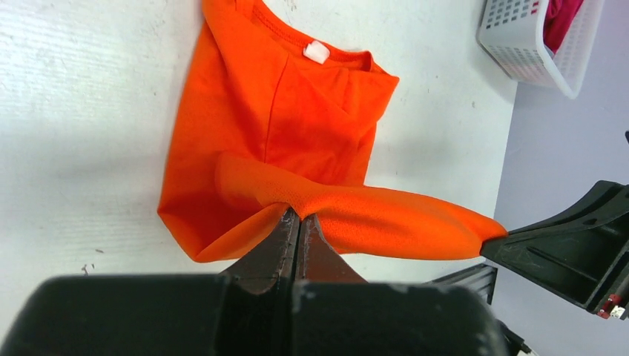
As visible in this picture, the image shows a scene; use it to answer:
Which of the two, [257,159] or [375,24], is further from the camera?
[375,24]

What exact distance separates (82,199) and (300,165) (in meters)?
0.187

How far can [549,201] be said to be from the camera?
647 mm

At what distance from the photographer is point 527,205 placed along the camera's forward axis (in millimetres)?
675

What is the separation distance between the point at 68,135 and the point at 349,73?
0.261 metres

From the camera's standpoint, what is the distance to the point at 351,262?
42.3 centimetres

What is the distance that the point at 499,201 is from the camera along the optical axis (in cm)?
71.0

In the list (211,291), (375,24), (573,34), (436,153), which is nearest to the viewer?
(211,291)

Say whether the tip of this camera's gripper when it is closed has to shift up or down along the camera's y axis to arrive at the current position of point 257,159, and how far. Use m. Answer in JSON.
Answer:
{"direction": "up", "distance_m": 0.038}

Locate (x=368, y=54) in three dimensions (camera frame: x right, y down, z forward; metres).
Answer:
(0.063, -0.144, 0.361)

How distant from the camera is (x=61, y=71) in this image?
0.206m

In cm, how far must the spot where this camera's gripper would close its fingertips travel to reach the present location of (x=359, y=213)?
3.0

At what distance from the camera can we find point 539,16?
0.437 meters

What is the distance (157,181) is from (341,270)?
0.719 ft

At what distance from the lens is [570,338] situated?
652mm

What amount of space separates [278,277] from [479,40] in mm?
592

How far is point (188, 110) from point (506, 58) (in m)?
0.536

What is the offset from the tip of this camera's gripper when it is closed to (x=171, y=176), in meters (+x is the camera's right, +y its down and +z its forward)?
(-0.109, -0.021, 0.108)

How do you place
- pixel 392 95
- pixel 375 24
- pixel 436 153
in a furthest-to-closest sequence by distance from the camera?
pixel 436 153, pixel 392 95, pixel 375 24

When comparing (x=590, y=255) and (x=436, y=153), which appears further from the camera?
(x=436, y=153)

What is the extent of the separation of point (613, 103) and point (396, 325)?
0.792 metres

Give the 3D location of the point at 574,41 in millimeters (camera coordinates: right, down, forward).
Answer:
(493, -265, 597)

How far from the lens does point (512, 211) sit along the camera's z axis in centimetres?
69.4

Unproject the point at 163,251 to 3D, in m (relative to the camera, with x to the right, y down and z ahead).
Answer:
(-0.125, 0.058, 0.267)

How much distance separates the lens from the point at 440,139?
51.4 cm

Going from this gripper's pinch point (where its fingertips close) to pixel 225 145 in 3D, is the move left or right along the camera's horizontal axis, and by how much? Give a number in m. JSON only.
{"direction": "left", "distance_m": 0.072}

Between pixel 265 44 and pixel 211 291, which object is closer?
pixel 211 291
